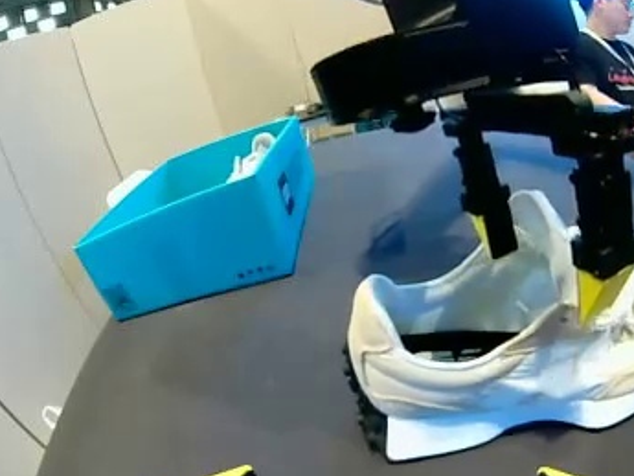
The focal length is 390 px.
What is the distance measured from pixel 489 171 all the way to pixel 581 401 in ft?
0.53

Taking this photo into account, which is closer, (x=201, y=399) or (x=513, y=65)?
(x=513, y=65)

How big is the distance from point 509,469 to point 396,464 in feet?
0.26

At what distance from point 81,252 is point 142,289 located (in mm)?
110

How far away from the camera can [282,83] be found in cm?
245.5

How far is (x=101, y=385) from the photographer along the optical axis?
427 mm

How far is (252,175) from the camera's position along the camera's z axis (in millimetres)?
433

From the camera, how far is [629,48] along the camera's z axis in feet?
3.62

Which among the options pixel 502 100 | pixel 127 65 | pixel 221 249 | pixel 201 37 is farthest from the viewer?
pixel 201 37

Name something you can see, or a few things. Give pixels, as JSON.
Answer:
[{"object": "tongue", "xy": [552, 230]}]

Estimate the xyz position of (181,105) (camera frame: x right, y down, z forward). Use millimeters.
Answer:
(-949, -932, 2459)

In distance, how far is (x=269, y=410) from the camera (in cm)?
31.2

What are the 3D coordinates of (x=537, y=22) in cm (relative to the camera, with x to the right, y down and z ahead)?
(7.9, -9.2, 12.1)

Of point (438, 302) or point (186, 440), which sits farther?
point (186, 440)

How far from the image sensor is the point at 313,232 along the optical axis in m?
0.58

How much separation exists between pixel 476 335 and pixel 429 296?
0.05 m

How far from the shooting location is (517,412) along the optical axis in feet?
0.68

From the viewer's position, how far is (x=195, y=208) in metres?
0.45
